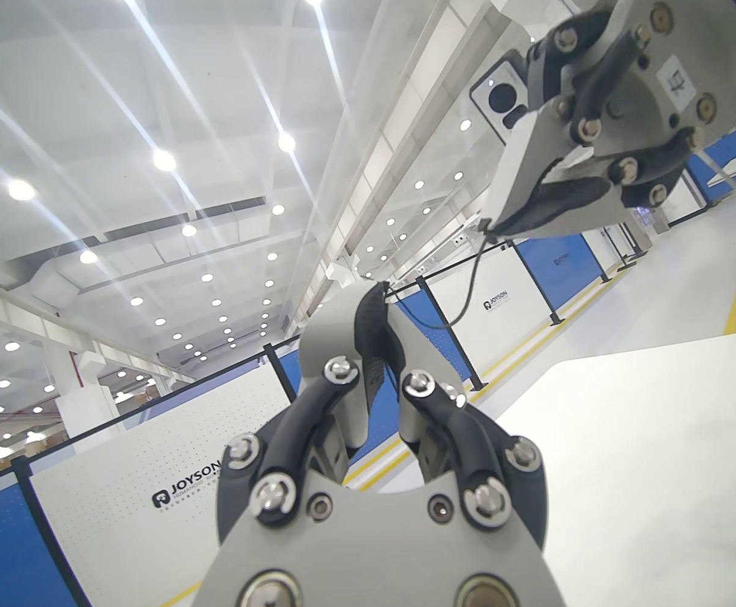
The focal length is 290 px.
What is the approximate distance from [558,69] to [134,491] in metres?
2.25

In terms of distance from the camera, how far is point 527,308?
3103 mm

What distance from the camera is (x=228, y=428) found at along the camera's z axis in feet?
5.79

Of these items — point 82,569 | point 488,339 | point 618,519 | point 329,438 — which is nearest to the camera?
point 329,438

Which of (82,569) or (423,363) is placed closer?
(423,363)

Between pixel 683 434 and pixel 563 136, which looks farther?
pixel 683 434

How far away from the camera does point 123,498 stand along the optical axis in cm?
149.7

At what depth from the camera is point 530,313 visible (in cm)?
310.1

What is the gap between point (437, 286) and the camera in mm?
2860

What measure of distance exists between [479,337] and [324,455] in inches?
117.54

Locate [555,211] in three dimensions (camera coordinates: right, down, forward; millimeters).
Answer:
(66, -33, 100)

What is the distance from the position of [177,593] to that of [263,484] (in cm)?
228.5

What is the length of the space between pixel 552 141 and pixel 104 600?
247.9 cm

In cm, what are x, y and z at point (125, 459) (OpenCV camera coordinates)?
(-134.3, 86.3, 155.2)

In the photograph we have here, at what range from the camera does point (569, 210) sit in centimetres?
9.7

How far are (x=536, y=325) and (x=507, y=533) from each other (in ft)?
11.60

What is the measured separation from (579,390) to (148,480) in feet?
6.80

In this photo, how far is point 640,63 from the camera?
0.299 feet

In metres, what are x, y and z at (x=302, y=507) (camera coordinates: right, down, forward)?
(-0.014, 0.043, 0.060)

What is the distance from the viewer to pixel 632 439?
353 mm

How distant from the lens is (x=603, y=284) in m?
3.41

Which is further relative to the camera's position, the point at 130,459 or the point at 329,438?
the point at 130,459

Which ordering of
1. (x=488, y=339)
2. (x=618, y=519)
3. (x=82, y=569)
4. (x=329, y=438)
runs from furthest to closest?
(x=488, y=339) > (x=82, y=569) > (x=618, y=519) > (x=329, y=438)
